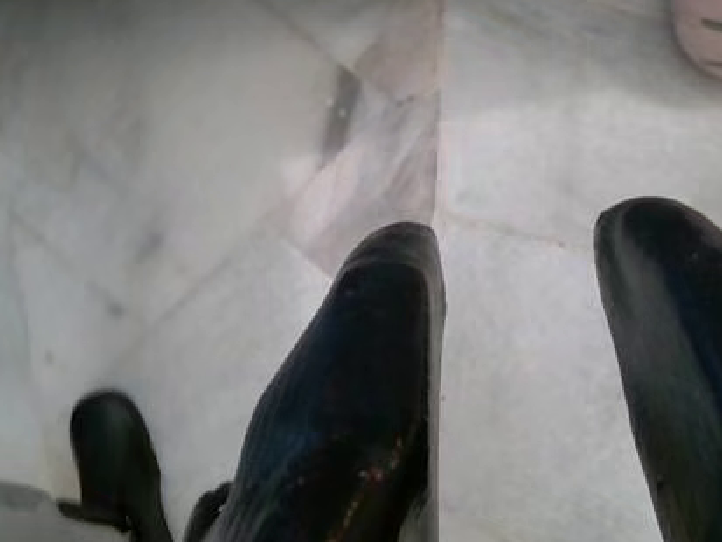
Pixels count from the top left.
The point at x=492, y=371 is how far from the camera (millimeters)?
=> 645 millimeters
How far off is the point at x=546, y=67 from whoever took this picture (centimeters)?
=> 65.6 centimeters
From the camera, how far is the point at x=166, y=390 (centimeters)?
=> 69.1 centimeters
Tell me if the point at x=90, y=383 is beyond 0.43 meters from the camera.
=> yes
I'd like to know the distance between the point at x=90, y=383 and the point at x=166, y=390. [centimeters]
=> 7.5 centimeters
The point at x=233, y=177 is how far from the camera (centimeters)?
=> 69.7 centimeters
